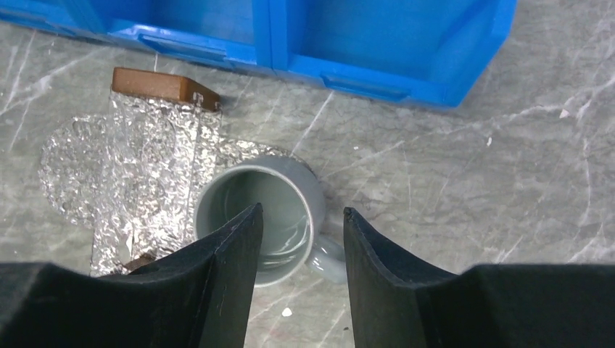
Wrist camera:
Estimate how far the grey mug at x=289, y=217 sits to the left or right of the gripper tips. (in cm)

My estimate is 1.9 centimetres left.

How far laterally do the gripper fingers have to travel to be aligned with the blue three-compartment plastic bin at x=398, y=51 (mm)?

87 millimetres right.

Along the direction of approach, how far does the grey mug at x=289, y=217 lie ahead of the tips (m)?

About 0.086 metres, forward only.

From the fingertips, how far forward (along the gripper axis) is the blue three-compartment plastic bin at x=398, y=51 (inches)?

Around 7.9 inches to go.

